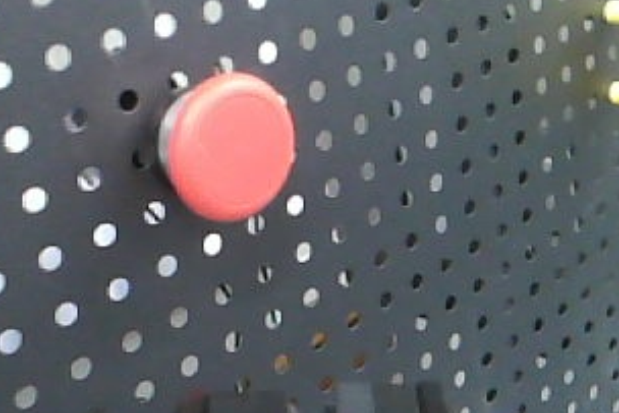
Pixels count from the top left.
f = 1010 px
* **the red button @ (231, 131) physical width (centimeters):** 3.5
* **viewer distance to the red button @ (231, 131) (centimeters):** 25.1
